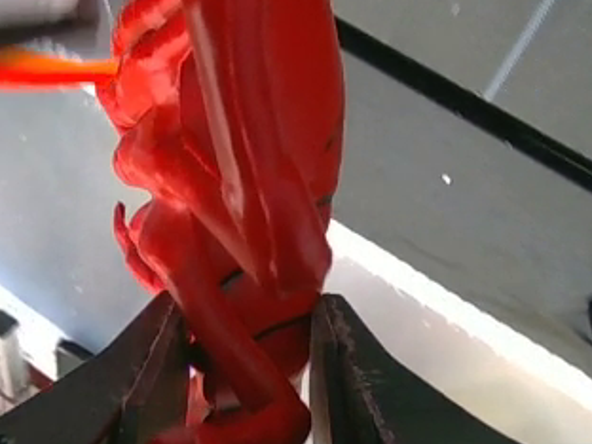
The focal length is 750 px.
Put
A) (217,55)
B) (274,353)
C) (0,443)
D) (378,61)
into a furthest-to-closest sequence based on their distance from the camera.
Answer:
(378,61)
(274,353)
(217,55)
(0,443)

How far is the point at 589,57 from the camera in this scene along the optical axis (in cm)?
30.8

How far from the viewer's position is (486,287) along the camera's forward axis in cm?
41.3

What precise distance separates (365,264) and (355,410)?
36.6 centimetres

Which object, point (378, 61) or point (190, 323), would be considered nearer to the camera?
point (190, 323)

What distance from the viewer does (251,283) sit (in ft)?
0.41

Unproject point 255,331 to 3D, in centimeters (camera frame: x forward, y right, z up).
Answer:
(12.7, -0.7, -1.9)

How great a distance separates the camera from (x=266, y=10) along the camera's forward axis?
113 mm

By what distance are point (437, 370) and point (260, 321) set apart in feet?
1.23

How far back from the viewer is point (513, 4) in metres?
0.31

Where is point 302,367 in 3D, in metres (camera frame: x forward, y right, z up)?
(0.134, 0.001, -0.026)

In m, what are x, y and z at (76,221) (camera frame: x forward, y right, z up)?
(0.589, -0.176, 0.001)

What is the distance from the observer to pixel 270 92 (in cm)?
11.4

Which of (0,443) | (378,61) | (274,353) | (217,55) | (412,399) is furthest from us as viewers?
(378,61)

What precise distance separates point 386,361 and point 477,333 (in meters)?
0.35

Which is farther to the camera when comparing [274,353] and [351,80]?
[351,80]

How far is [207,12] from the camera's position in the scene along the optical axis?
10.6cm

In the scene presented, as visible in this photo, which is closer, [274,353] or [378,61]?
[274,353]

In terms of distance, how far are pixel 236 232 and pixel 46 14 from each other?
4.4cm

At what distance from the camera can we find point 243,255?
0.397ft

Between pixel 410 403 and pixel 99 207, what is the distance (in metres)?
0.50

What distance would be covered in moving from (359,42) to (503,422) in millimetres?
266

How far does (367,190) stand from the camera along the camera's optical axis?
0.41m
